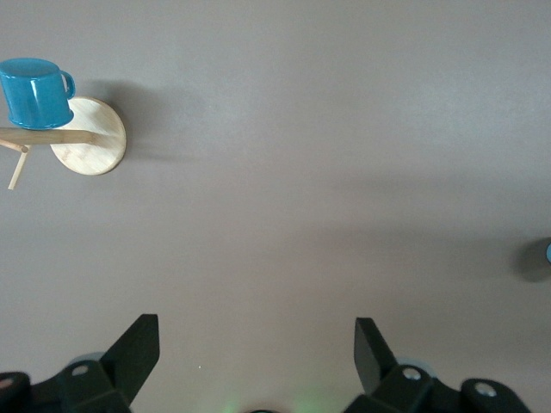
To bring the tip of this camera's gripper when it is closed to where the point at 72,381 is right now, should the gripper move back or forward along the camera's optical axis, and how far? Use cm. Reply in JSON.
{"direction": "back", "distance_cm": 6.6}

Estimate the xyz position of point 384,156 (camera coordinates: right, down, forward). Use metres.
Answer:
(0.181, -0.092, 0.568)

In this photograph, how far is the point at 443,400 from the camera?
10.0 cm

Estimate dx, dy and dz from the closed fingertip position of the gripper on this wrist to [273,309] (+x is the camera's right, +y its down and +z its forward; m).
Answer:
(0.001, 0.127, 0.471)

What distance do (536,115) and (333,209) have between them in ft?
1.20

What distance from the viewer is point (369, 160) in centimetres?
57.1

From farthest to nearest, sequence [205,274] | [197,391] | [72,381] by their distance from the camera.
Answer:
1. [197,391]
2. [205,274]
3. [72,381]

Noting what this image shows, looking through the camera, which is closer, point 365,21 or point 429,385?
point 429,385

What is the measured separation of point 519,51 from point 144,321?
65.9 centimetres

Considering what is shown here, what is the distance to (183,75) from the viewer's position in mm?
549

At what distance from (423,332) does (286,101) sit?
19.68 inches

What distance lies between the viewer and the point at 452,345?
2.105ft

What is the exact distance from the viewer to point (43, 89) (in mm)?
417

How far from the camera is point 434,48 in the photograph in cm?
53.0

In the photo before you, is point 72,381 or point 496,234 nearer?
point 72,381

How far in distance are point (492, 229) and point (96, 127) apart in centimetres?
71.0

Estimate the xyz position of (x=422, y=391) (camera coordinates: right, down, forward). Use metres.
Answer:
(0.042, 0.053, 0.096)

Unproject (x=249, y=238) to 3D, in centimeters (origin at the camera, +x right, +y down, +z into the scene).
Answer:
(-5.2, 5.2, 60.6)

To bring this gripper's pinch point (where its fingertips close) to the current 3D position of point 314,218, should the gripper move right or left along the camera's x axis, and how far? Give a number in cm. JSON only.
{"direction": "right", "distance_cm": 7.5}

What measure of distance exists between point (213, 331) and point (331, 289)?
0.24 m

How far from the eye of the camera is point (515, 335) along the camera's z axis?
2.078 feet

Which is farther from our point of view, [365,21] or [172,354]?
[172,354]

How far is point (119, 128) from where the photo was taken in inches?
22.03

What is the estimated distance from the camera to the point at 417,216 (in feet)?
1.93

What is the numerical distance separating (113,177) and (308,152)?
34.8 cm

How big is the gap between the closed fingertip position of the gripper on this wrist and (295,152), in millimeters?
439

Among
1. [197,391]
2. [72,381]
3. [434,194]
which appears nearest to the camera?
[72,381]
